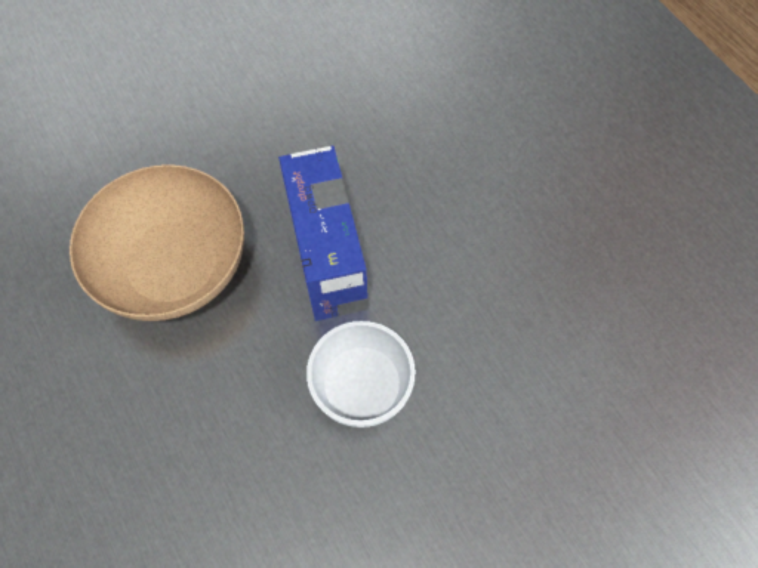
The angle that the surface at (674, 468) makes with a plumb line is 90 deg.
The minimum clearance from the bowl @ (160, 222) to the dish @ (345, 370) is 61 mm.
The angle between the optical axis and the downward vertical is 25 deg.
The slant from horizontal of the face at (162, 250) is 0 deg.
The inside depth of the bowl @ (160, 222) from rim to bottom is 30 mm.
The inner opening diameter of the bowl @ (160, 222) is 94 mm.
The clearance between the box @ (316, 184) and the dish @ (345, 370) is 14 mm.
